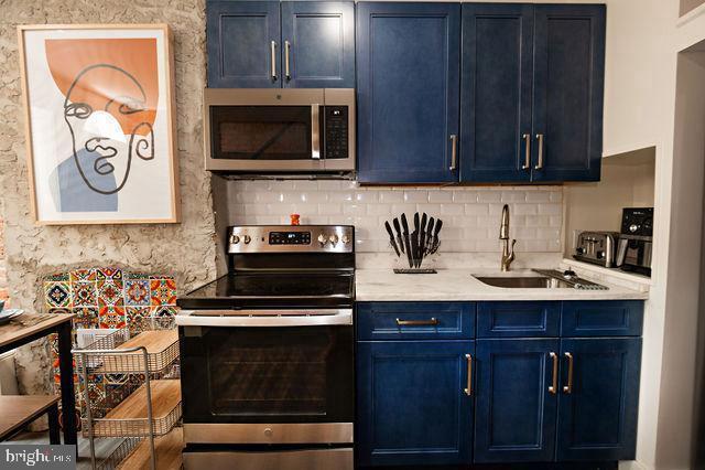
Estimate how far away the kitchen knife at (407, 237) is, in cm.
210.7
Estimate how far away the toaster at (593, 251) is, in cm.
187.9
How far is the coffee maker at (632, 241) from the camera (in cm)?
167.9
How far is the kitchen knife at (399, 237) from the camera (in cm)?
211.5
